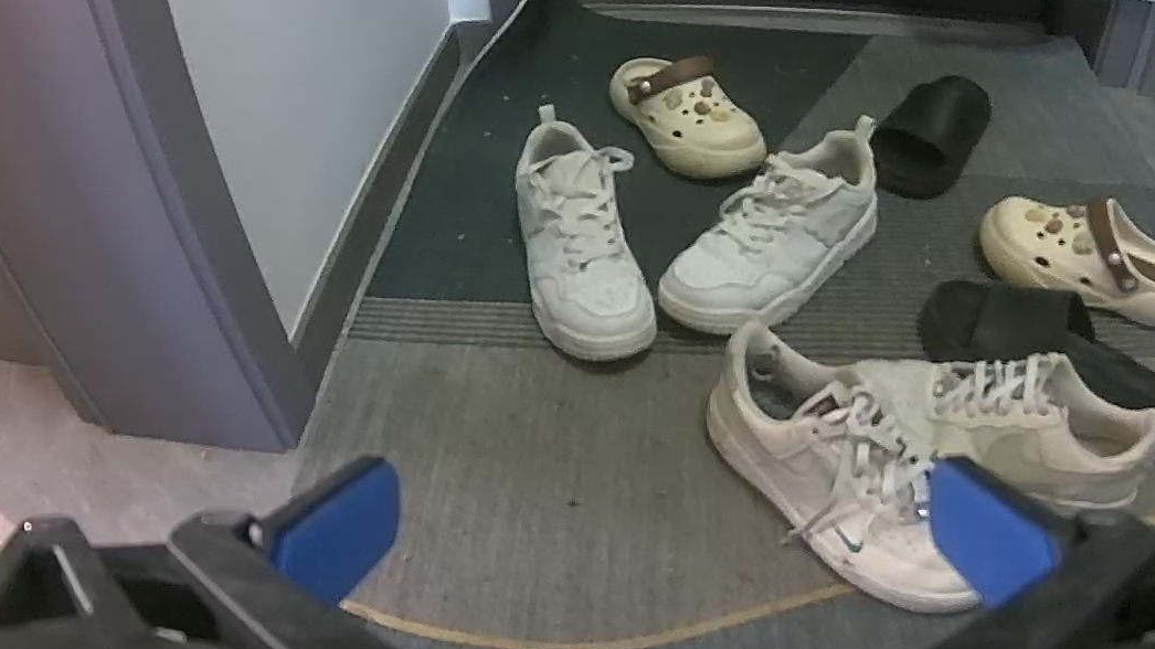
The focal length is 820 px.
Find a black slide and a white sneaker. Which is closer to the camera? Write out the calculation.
Black slide: pixel (925, 141), depth ≈ 93.6 cm
White sneaker: pixel (587, 286), depth ≈ 72.2 cm
Depths: 72.2 < 93.6
Closer to the camera: white sneaker
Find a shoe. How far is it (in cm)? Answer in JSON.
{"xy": [802, 431], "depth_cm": 56.9}
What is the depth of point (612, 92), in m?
1.037
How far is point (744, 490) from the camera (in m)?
0.642
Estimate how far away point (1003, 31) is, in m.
1.274
